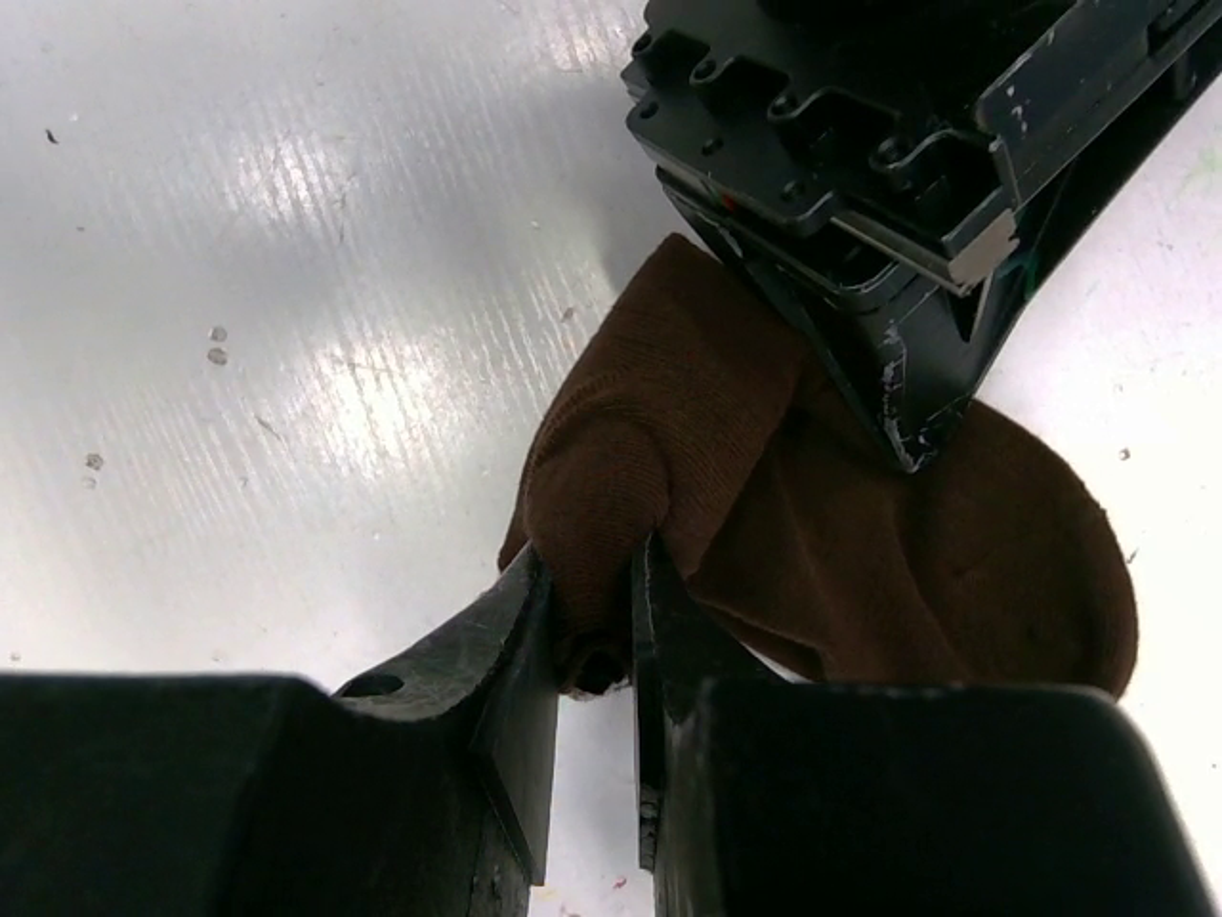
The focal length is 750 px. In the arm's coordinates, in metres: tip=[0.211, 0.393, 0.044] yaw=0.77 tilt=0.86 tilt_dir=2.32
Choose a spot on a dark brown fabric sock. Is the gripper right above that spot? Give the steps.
Dark brown fabric sock: pixel (697, 425)
Where the gripper would land: (600, 547)
Error right in the image ≈ 0.019 m
Error up in the image ≈ 0.024 m
Image right, in the arm's axes = (cos(yaw), sin(yaw)) = (cos(0.77), sin(0.77)) = (0.718, 0.696)
Image up, in the arm's axes = (-sin(yaw), cos(yaw)) = (-0.696, 0.718)
Move = error right · image right + error up · image up = 0.019 · (0.718, 0.696) + 0.024 · (-0.696, 0.718) = (-0.003, 0.030) m
Goal = tip + move = (0.211, 0.393) + (-0.003, 0.030) = (0.208, 0.423) m
Distance to move = √((-0.003)² + 0.030²) = 0.030 m
Lined up (within 0.02 m)? 0.030 ≥ 0.02, so no
